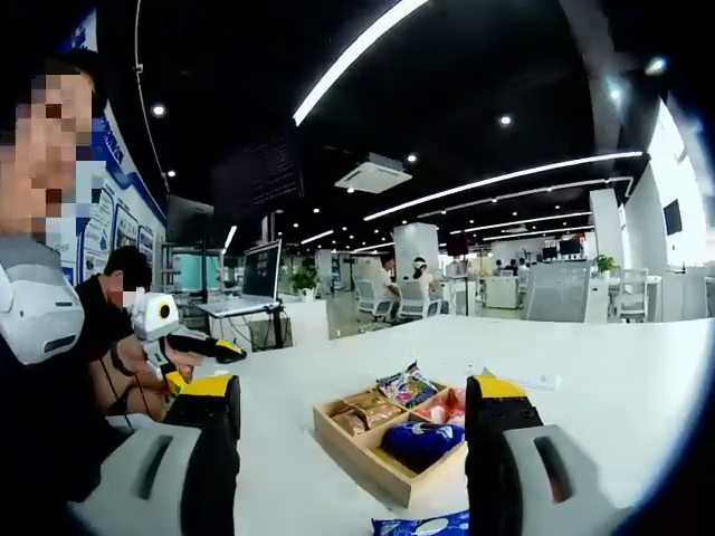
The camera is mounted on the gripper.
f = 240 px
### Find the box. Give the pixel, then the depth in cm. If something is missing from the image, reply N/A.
<358, 463>, 21 cm

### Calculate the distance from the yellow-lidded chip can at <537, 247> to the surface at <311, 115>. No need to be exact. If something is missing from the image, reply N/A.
N/A

